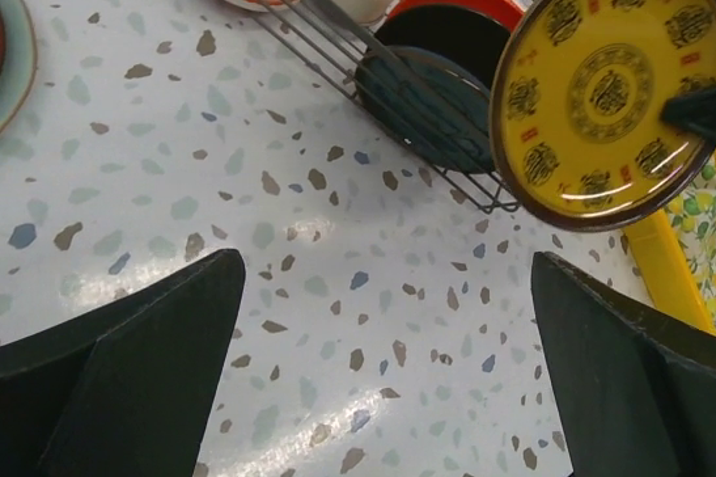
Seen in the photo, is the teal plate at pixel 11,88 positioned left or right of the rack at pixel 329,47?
Left.

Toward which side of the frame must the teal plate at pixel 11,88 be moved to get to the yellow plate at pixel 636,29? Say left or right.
Right.

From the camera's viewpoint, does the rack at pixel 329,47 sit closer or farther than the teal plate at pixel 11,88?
Farther.

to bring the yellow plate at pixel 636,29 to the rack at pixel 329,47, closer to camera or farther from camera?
Farther.

